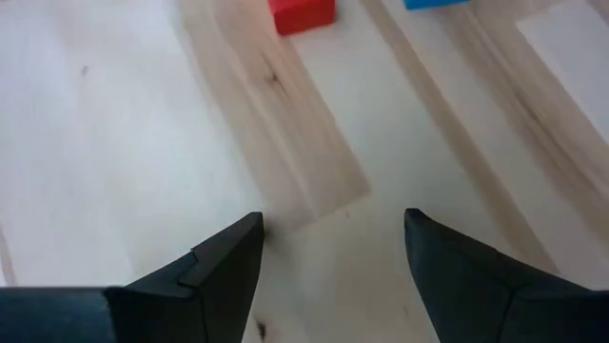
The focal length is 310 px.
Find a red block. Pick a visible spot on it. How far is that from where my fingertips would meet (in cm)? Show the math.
Where the fingertips would meet: at (336, 228), depth ≈ 11.0 cm
Red block: at (299, 14), depth ≈ 10.7 cm
Forward = object depth - fingertip depth = 10.7 - 11.0 = -0.3 cm
Right of the fingertips ≈ -1.3 cm
Down from the fingertips ≈ -7.5 cm
Total distance = √(forward² + right² + down²) = √((-0.3)² + (-1.3)² + (-7.5)²) = 7.6 cm
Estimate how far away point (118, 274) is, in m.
0.095
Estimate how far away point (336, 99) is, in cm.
10.6
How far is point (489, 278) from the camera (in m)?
0.064
